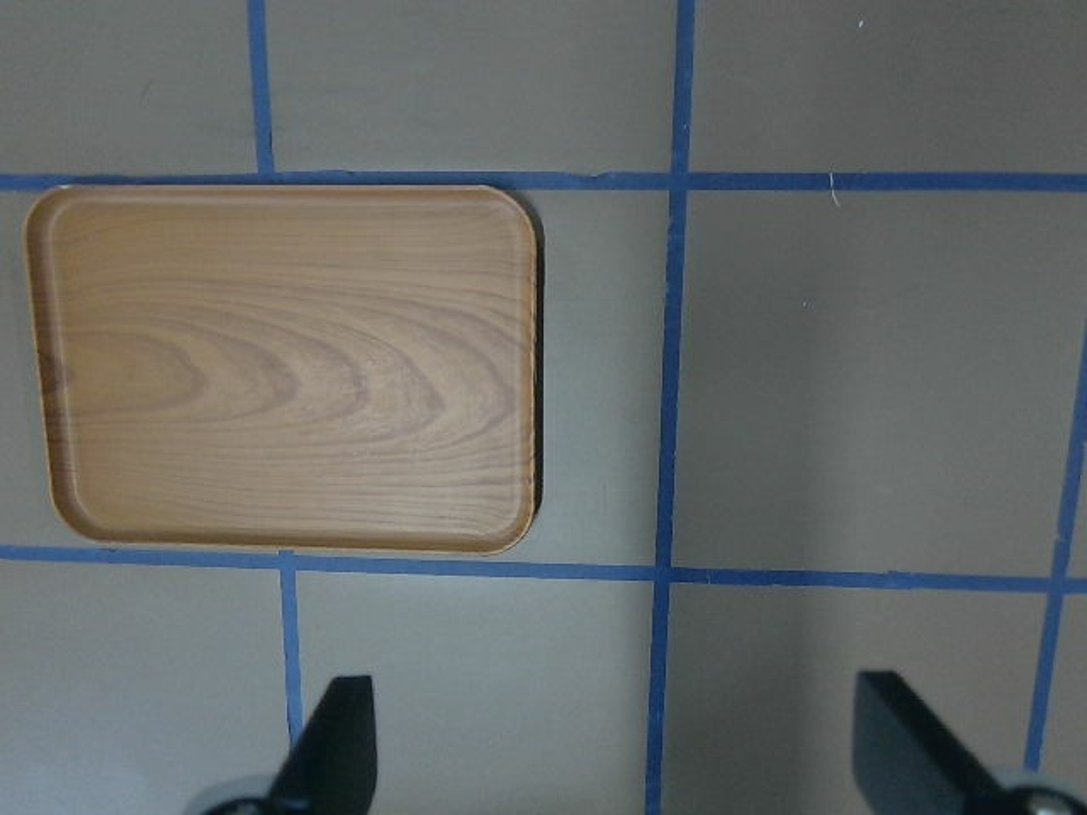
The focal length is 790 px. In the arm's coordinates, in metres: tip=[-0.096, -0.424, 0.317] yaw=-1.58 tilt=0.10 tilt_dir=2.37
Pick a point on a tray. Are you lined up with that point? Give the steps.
Tray: pixel (291, 365)
Going straight down, the gripper lands at: (605, 410)
Error right in the image ~ -0.192 m
Error up in the image ~ 0.028 m
Image right, in the arm's axes = (cos(yaw), sin(yaw)) = (cos(-1.58), sin(-1.58)) = (-0.009, -1.000)
Image up, in the arm's axes = (-sin(yaw), cos(yaw)) = (1.000, -0.009)
Move = error right * image right + error up * image up = -0.192 * (-0.009, -1.000) + 0.028 * (1.000, -0.009) = (0.030, 0.192) m
New position = tip + move = (-0.096, -0.424) + (0.030, 0.192) = (-0.066, -0.232) m
Length of the move = sqrt(0.030**2 + 0.192**2) = 0.194 m
Lined up (within 0.02 m)? 0.194 >= 0.02, so no
